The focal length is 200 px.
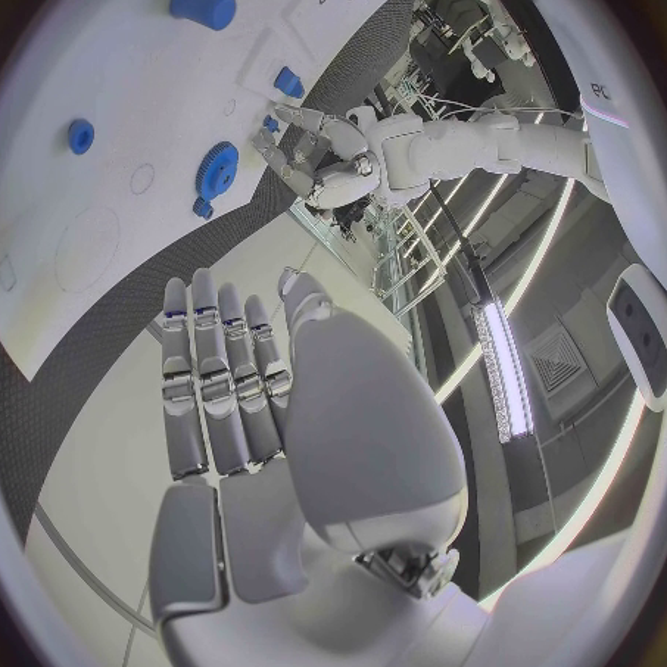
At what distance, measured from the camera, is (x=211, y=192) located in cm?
17.9

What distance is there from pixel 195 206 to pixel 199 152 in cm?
6.3

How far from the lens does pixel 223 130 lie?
14.1 cm

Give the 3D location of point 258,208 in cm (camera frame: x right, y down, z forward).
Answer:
(-17.4, -23.7, 41.1)

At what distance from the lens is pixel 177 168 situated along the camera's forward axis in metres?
0.12

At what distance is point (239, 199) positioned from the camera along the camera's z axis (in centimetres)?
29.0

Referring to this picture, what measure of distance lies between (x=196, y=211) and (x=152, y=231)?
0.06 metres

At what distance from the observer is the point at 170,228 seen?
16.7 cm

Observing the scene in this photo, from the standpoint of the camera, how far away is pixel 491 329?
54.2 centimetres

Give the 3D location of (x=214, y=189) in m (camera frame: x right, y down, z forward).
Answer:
(-0.132, -0.131, 0.176)

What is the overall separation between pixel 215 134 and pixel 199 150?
21mm

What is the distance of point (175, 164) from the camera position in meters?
0.12

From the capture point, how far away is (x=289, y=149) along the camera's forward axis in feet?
1.06

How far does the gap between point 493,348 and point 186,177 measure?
782 millimetres

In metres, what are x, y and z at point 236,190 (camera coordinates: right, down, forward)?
(-0.151, -0.182, 0.259)

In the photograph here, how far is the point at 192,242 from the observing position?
23.6 cm
